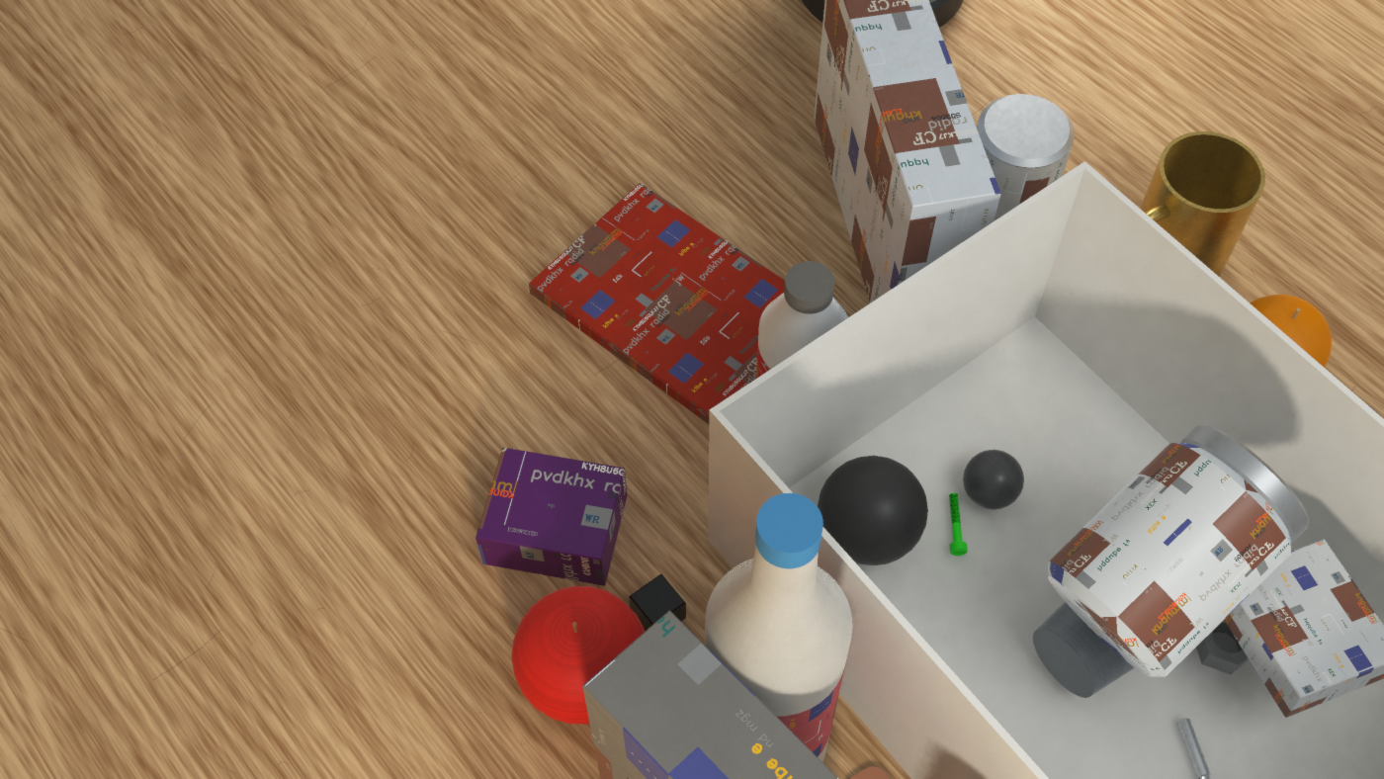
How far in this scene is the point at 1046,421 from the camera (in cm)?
105.2

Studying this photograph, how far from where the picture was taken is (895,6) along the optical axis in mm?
1031

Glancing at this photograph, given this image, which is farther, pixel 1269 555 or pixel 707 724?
pixel 1269 555

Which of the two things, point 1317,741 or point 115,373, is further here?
point 115,373

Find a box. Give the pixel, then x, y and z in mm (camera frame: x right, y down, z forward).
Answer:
[899, 138], at (133, -161, 970)

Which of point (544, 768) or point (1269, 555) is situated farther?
point (544, 768)

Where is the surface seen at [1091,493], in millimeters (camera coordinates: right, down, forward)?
(270, 70, 1022)

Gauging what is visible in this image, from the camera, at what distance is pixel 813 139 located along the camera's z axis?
1189mm

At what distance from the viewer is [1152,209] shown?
1.042 meters

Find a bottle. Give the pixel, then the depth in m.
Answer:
(785,622), 0.732 m

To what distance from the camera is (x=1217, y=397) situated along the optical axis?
0.970m

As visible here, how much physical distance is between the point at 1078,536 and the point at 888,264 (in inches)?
9.96

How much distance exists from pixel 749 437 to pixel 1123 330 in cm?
28.0

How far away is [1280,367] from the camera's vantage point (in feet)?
2.960

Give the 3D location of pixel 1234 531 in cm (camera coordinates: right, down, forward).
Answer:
(29.4, 7.7, 82.1)

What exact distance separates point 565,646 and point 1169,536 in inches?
13.71

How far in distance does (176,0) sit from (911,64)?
647 mm

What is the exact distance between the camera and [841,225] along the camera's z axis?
1.145 m

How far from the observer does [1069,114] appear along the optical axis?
120.1cm
